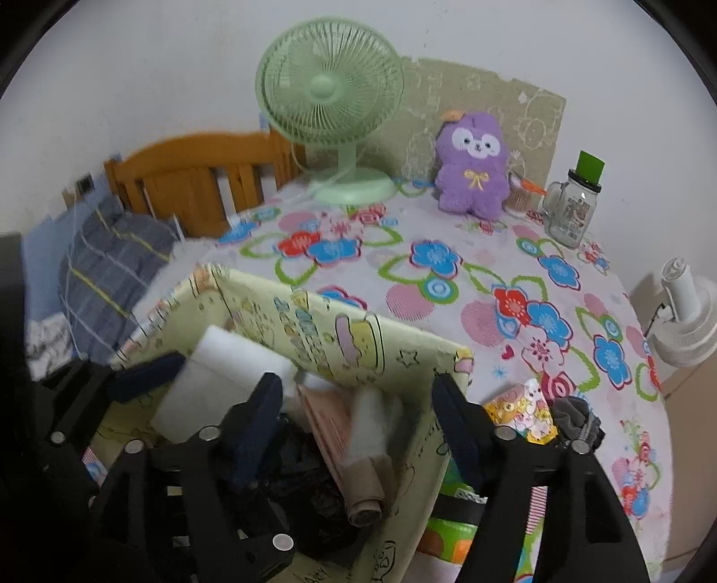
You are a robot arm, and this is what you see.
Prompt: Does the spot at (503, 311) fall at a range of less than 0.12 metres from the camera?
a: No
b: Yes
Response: a

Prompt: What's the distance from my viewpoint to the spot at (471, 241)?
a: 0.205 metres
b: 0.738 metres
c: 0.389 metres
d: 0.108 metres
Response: c

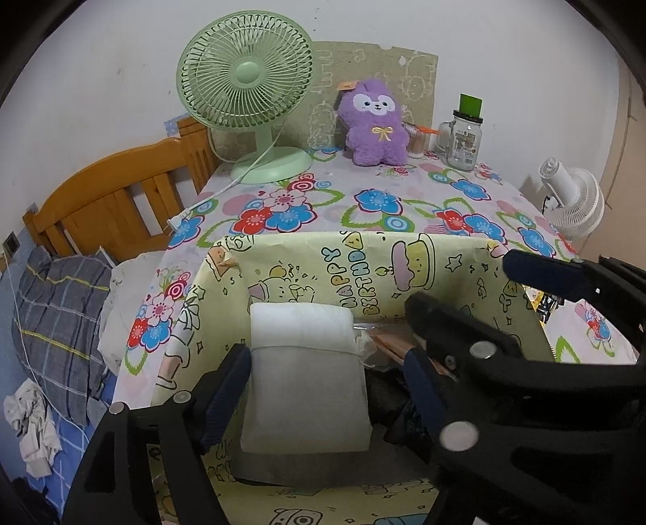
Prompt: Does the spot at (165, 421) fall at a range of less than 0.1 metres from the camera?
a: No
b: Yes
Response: b

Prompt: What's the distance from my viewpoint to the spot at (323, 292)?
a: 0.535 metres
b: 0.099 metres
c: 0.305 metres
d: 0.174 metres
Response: d

